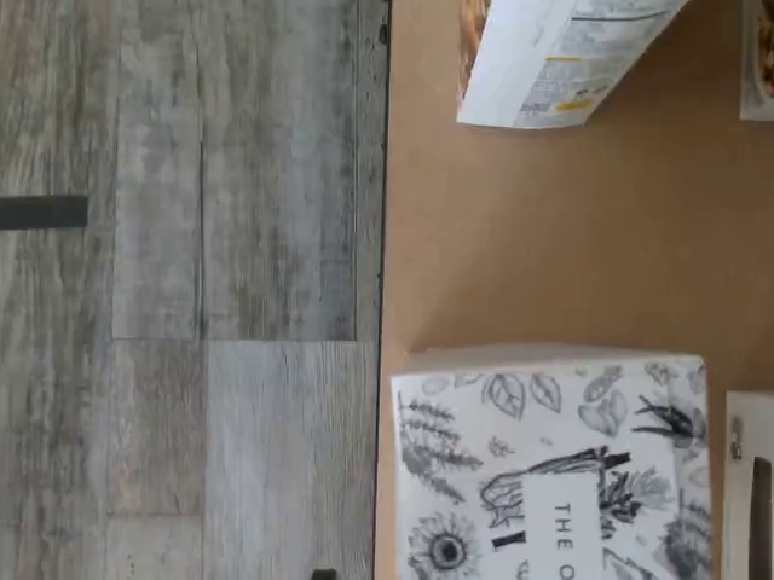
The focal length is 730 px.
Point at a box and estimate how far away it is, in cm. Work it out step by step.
Pixel: (549, 458)
Opposite edges: (398, 462), (708, 462)
Span in pixels = 708 − 398 = 310 px
True span ≈ 6.2 cm
Distance from the camera = focal length × true span / span in pixels = 730 × 6.2 / 310 = 14.6 cm
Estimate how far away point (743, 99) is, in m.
0.329
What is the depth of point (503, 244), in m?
0.330
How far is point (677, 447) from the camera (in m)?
0.146
